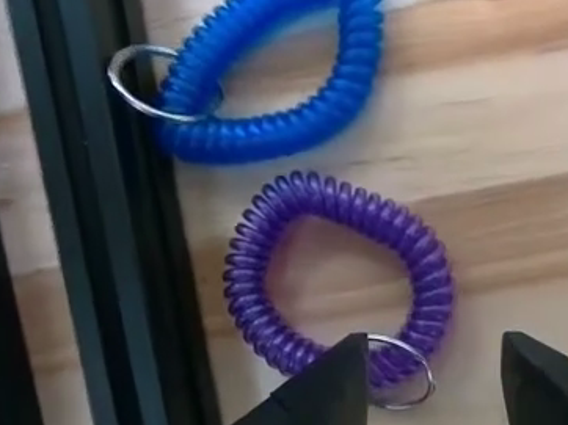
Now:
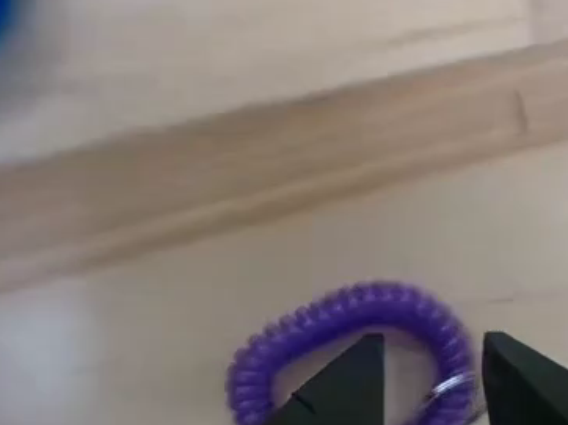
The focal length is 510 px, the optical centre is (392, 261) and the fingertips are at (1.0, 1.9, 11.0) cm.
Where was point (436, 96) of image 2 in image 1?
out of view
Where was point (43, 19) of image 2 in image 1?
[384, 111]
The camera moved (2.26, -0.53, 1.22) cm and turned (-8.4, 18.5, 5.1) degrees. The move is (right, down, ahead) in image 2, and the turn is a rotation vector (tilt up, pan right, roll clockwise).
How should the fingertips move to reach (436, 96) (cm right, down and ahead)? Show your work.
Match in image 1: out of view, so can't triangulate
Depth by eye ≈ 10.7 cm
Right of the camera = (x − centre x) × depth / focal length = (436 − 392) × 10.7 / 510 = 0.9 cm
Down from the camera = (y − centre y) × depth / focal length = (96 − 261) × 10.7 / 510 = -3.5 cm
From the fingertips = (right, down, depth) − fingertips = (0.9, -3.5, 10.7) − (1.0, 1.9, 11.0) = (-0.1, -5.4, -0.3) cm
Would closing now pinch that exact spot? no
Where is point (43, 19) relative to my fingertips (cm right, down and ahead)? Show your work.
Match in image 1: (384, 111)
Lens distortion: small
Without the rotation = (384, 111) rotated by (8.4, -18.5, -5.1) degrees = (187, 21)
Parallax in x = 187 − 43 = 144 px
Pixels from centre = 187 − 392 = -205 px
Depth = (focal length × move right − pixels from centre × move ahead) / parallax = (510 × 2.26 − (-205) × 1.22) / 144 = (1152.6 − (-250.1)) / 144 = 1402.7 / 144 = 9.7 cm
Right of the camera ≈ -6.8 cm
Down from the camera ≈ -4.7 cm
From the fingertips = (right, down, depth) − fingertips = (-6.8, -4.7, 9.7) − (1.0, 1.9, 11.0) = (-7.8, -6.6, -1.3) cm
Would closing now pinch that exact spot? no
